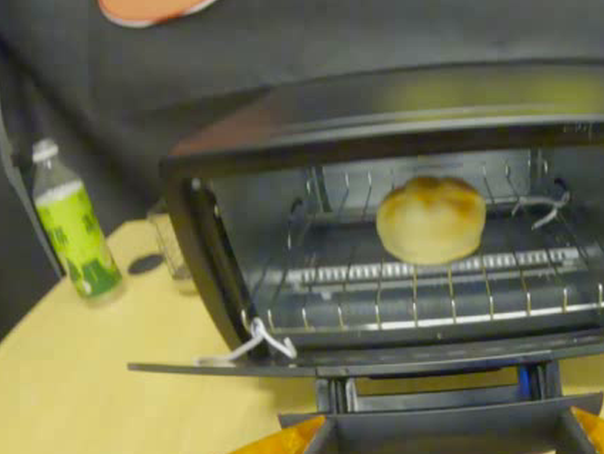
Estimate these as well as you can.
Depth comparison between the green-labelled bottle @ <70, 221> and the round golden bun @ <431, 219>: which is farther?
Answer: green-labelled bottle
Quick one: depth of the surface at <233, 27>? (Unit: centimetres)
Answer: 60.8
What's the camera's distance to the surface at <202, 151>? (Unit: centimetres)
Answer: 24.1
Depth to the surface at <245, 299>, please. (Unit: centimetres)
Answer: 28.7
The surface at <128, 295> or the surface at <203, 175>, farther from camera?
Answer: surface at <128, 295>
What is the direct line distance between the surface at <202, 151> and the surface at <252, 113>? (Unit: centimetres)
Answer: 8.5
